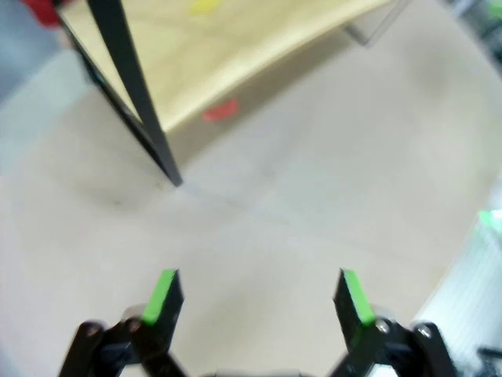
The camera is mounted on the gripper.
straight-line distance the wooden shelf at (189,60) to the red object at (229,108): 6.8 inches
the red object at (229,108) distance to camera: 15.0 inches
